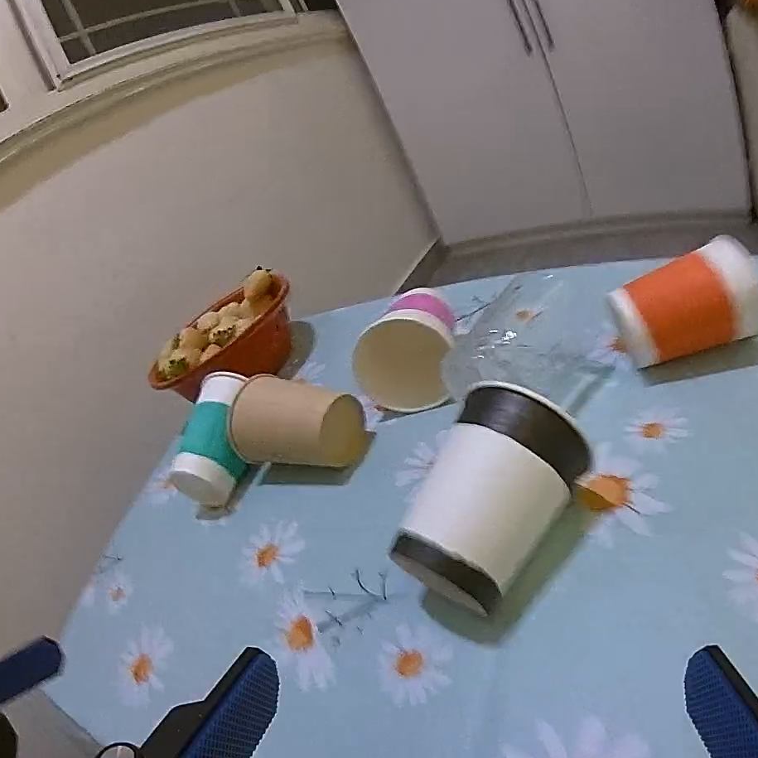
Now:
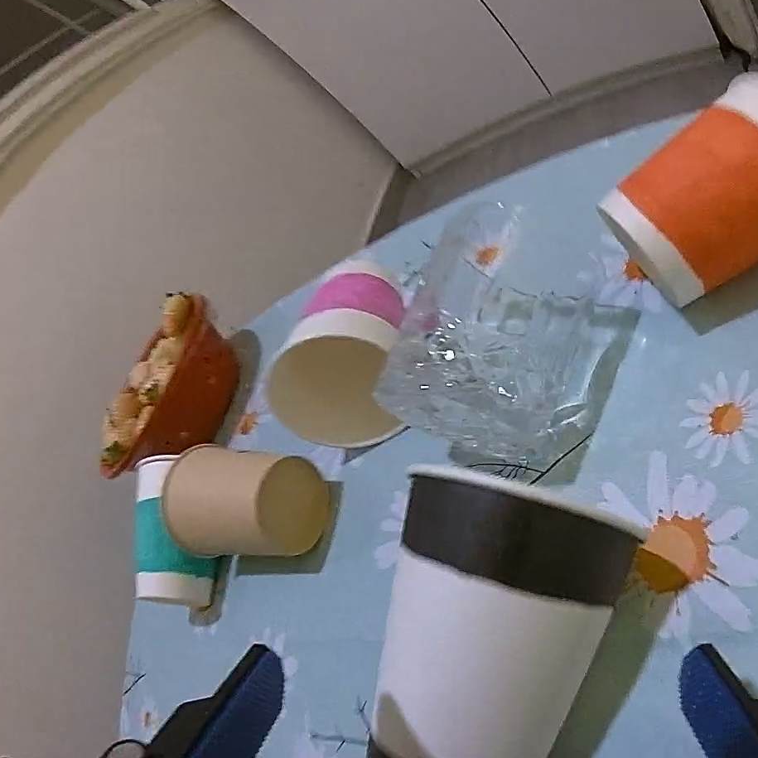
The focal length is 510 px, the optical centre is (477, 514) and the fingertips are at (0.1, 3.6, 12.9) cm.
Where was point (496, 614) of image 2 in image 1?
[513, 461]
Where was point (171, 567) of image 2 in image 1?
[214, 457]
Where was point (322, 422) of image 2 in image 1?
[381, 384]
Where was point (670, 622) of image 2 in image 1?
[596, 526]
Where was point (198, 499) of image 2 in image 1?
[267, 406]
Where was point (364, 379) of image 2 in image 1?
[423, 363]
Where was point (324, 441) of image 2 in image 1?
[376, 399]
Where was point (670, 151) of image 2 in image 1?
[657, 273]
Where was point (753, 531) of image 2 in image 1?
[660, 487]
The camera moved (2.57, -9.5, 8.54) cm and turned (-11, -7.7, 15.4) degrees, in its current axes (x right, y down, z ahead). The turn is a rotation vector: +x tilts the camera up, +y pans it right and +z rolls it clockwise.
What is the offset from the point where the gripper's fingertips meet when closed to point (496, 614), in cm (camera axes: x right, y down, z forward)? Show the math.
Same point in image 1: (513, 461)
Lens distortion: small
Without the rotation = (513, 461) rotated by (11, 7.7, -15.4) degrees = (555, 340)
Shift in y = 340 − 614 = -274 px
Pixels from centre = 340 − 514 = -174 px
Depth = (focal length × move down − pixels from centre × move ahead) / shift = (510 × (-9.5) − (-174) × 8.54) / (-274) = (-4845 − (-1485.96)) / (-274) = -3359.04 / (-274) = 12.3 cm
Right of the camera = (x − centre x) × depth / focal length = (496 − 477) × 12.3 / 510 = 0.5 cm
Down from the camera = (y − centre y) × depth / focal length = (614 − 514) × 12.3 / 510 = 2.4 cm
From the fingertips = (right, down, depth) − fingertips = (0.5, 2.4, 12.3) − (0.1, 3.6, 12.9) = (0.4, -1.2, -0.6) cm
Between the fingers? maybe
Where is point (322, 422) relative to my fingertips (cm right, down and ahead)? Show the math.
Same point in image 1: (381, 384)
Lens distortion: small
Without the rotation = (381, 384) rotated by (11, 7.7, -15.4) degrees = (400, 301)
Shift in y = 301 − 422 = -121 px
Pixels from centre = 301 − 514 = -213 px
Depth = (focal length × move down − pixels from centre × move ahead) / shift = (510 × (-9.5) − (-213) × 8.54) / (-121) = (-4845 − (-1819.02)) / (-121) = -3025.98 / (-121) = 25.0 cm
Right of the camera ≈ -7.9 cm
Down from the camera ≈ -4.7 cm
From the fingertips = (right, down, depth) − fingertips = (-7.9, -4.7, 25.0) − (0.1, 3.6, 12.9) = (-8.0, -8.3, 12.1) cm
Between the fingers? no
